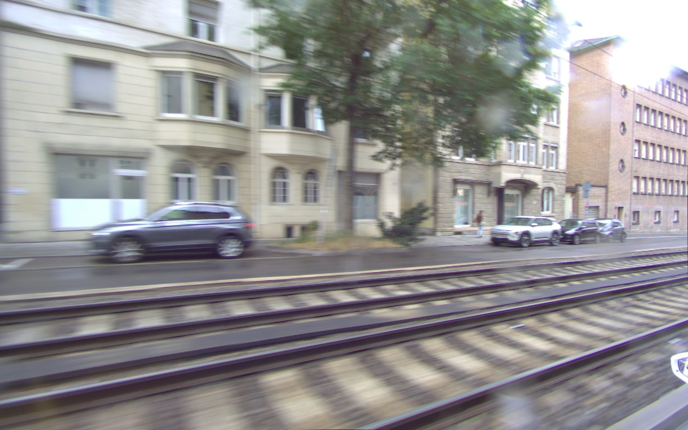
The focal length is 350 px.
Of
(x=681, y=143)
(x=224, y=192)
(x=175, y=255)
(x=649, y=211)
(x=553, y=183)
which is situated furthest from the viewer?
(x=681, y=143)

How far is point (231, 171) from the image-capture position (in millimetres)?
15503

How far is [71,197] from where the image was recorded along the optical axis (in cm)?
1262

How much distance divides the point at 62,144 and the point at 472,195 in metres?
21.1

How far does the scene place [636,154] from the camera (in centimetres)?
3511

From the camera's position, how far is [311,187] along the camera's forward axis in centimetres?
1751

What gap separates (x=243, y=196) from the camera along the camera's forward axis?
15508mm

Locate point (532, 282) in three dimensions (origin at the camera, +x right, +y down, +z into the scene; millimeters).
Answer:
(4315, 1437, 8192)

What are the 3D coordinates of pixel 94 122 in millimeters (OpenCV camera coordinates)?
(-9051, -3269, 12673)

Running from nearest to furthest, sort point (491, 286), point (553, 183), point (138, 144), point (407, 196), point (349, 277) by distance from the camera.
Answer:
point (491, 286), point (349, 277), point (138, 144), point (407, 196), point (553, 183)

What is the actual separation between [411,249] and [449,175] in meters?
9.03

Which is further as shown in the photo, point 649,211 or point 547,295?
point 649,211

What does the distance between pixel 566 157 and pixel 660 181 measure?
45.0 feet

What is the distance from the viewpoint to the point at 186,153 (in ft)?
46.8

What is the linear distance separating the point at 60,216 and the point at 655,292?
1747 centimetres

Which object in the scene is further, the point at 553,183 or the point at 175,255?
the point at 553,183

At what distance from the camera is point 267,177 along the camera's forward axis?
634 inches

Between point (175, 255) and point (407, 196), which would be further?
point (407, 196)

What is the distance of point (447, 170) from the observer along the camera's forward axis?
21.8 m

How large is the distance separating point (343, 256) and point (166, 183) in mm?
7646

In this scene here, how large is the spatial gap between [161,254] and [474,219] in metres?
17.1

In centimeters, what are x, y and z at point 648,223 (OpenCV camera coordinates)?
(3164, 61, 3703)

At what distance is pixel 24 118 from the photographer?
460 inches
